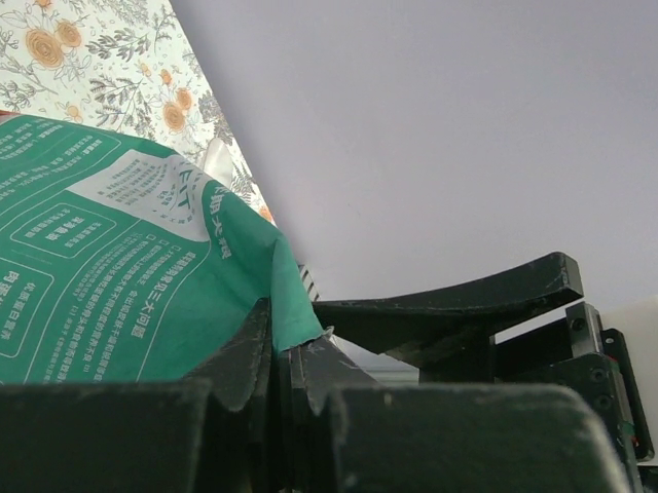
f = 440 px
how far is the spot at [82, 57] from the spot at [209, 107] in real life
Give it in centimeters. 21.5
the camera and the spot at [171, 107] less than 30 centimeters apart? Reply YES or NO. NO
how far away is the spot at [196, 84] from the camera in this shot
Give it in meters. 0.648
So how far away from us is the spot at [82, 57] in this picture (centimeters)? 47.4
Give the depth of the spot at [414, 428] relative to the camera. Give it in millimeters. 32
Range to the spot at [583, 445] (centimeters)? 3.2
